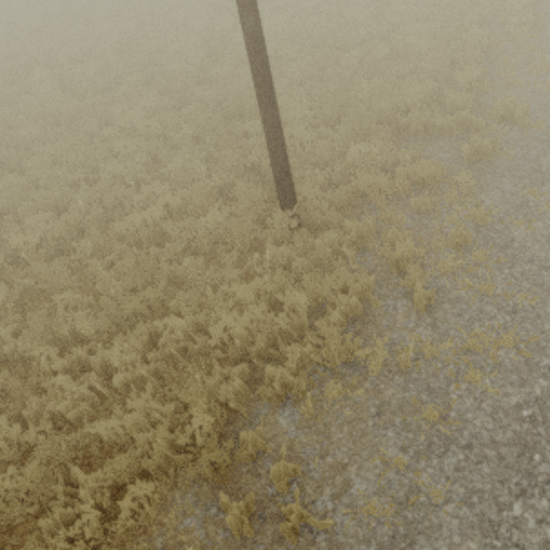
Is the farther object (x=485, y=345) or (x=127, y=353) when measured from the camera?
(x=127, y=353)

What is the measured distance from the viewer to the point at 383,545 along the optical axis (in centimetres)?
544

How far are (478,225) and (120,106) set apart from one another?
829 cm

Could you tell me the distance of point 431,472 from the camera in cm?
584

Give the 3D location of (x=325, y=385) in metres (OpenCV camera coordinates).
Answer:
(0.59, 1.23, 6.63)

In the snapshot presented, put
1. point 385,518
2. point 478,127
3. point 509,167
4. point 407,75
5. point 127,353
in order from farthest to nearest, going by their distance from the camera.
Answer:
point 407,75, point 478,127, point 509,167, point 127,353, point 385,518

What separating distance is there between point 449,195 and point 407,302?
2272mm

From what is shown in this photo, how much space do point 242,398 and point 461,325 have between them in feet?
9.23

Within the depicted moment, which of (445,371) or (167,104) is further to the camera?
(167,104)

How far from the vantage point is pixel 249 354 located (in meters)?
7.59

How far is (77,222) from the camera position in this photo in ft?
32.1

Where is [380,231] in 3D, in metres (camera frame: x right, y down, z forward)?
(1.62, -0.68, 8.74)

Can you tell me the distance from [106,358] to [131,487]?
1944 mm

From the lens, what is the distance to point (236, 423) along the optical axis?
679 centimetres

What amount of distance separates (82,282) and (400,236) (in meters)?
4.99

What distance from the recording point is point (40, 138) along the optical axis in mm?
13057

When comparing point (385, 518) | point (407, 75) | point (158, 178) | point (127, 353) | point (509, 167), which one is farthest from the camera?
point (407, 75)

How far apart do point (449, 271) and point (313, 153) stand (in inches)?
157

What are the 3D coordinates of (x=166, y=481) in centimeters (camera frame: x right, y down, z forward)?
(-115, 220, 650)

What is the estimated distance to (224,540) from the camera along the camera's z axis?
5774 millimetres

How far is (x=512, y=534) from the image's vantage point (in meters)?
5.27

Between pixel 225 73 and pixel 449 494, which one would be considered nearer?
pixel 449 494

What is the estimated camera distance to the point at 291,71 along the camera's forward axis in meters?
13.3
